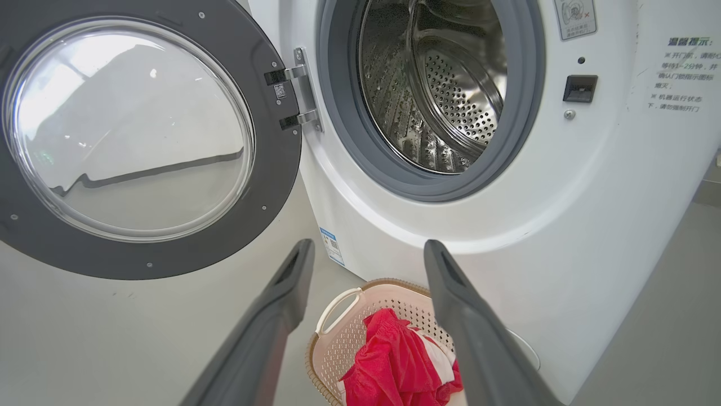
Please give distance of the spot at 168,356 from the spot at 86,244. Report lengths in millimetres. 391mm
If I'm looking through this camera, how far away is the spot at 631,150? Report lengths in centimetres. 21.6cm
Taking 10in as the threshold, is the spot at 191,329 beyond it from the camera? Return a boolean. true
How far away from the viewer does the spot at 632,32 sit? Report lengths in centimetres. 18.7cm
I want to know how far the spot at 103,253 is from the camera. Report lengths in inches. 15.3in
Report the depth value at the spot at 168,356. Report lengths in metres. 0.622m
